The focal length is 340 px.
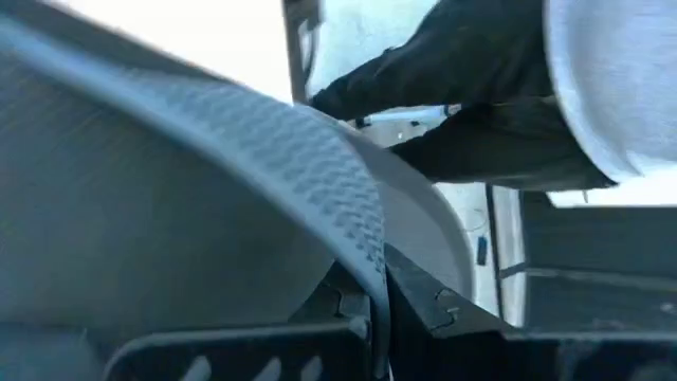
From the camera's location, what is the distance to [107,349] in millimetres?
119

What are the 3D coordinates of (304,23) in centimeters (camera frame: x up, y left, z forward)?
(16.1, 3.5, 32.1)

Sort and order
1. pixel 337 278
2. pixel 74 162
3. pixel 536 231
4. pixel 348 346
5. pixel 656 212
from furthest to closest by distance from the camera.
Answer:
pixel 536 231 > pixel 656 212 > pixel 74 162 > pixel 337 278 > pixel 348 346

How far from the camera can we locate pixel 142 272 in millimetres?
117

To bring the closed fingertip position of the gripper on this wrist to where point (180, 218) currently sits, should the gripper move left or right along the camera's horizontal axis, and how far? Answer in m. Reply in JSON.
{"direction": "left", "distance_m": 0.064}

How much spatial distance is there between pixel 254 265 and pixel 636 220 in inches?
82.01

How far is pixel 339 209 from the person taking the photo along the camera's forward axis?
0.278 ft

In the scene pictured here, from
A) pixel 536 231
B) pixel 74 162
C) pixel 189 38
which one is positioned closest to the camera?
pixel 74 162

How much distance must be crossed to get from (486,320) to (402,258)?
0.110ft

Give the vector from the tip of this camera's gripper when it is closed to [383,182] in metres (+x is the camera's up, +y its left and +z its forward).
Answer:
(0.024, -0.007, 0.027)

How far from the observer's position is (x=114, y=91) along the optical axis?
0.258 ft

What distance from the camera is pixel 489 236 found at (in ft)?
6.076

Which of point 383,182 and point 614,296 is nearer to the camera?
point 383,182

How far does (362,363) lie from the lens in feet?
0.121

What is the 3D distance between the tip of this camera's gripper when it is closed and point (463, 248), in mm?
62

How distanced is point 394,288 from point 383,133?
128.1 cm

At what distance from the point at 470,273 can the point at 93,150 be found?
0.494 ft

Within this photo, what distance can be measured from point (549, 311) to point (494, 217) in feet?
2.060

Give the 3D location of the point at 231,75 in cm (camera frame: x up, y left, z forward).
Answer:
(10.2, 9.5, 29.4)

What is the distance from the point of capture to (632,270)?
5.399 feet

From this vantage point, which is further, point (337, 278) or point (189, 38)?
point (189, 38)

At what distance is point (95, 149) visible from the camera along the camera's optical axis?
99 millimetres

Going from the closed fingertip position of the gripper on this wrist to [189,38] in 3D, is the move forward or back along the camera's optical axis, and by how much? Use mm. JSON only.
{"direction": "forward", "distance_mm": 166}

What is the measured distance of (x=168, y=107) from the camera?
0.260 feet

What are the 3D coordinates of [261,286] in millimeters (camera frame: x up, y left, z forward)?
(-34, 29, 125)

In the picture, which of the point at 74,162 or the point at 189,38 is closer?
the point at 74,162

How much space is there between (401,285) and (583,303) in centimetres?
220.1
